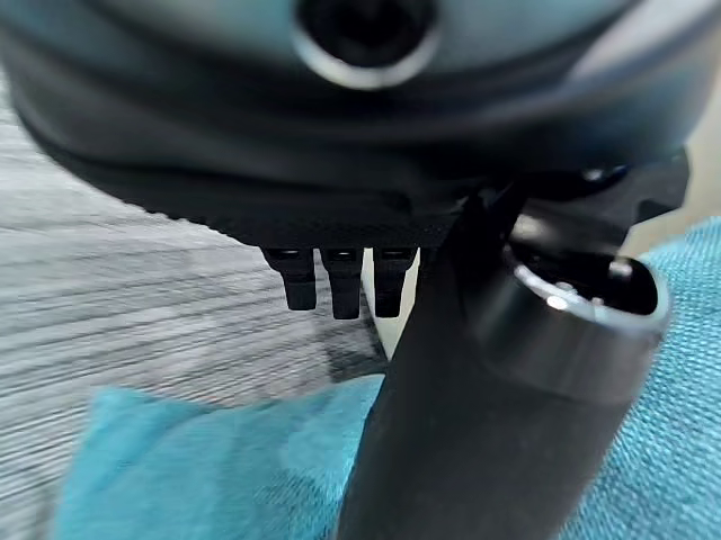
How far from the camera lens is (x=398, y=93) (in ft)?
0.151

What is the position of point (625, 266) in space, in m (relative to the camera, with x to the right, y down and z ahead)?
(0.042, -0.003, 0.058)

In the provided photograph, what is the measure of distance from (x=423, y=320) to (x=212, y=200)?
45mm

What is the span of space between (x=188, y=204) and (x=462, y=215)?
0.171ft

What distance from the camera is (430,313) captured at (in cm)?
6.2

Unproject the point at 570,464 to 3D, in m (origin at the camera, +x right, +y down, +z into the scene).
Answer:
(0.033, 0.031, 0.058)

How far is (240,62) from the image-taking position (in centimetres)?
4.4

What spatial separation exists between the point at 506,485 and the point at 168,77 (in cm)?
8.3

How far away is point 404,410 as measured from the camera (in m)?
0.068

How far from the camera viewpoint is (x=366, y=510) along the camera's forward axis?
0.080 meters

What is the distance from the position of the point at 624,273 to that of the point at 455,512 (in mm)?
53

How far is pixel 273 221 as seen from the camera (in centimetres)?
7.4

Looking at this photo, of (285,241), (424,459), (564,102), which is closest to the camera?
(564,102)

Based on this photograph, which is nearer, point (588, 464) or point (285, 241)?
point (588, 464)

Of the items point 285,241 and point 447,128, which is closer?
point 447,128

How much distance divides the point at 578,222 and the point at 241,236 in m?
0.075

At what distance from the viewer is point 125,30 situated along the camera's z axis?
0.041m

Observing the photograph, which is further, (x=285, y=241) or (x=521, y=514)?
(x=285, y=241)

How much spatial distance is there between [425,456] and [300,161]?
2.29 inches

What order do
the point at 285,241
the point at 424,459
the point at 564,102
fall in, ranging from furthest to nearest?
the point at 285,241, the point at 424,459, the point at 564,102

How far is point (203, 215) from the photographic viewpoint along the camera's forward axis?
70mm

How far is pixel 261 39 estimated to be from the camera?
0.042m

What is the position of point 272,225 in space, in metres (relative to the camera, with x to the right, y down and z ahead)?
(-0.024, -0.013, 0.078)
